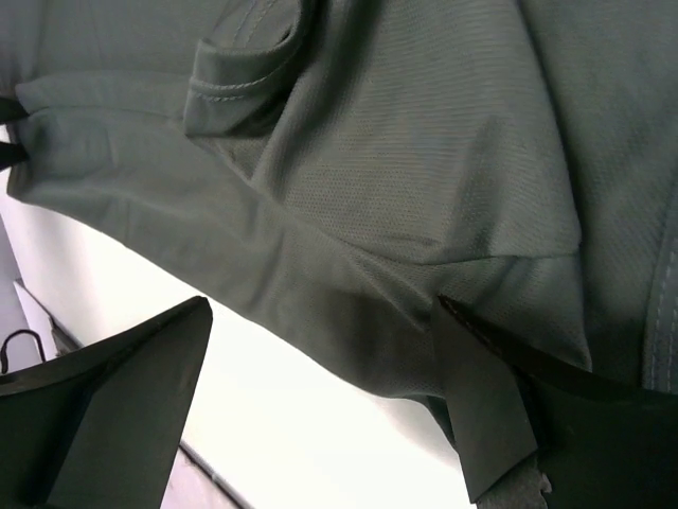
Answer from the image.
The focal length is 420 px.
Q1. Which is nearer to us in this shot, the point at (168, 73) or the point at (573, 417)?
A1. The point at (573, 417)

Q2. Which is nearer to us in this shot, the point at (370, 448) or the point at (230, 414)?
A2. The point at (370, 448)

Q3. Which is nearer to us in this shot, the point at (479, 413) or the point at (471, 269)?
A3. The point at (479, 413)

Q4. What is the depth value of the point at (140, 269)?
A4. About 32.3 cm

